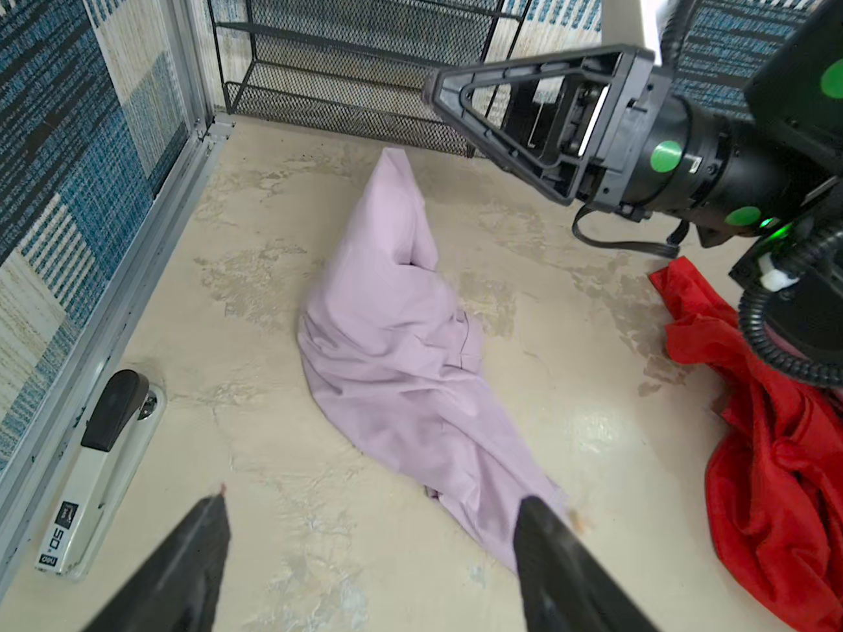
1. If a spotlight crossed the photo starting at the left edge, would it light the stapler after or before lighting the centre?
before
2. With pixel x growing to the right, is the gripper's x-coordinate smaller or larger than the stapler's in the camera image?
larger
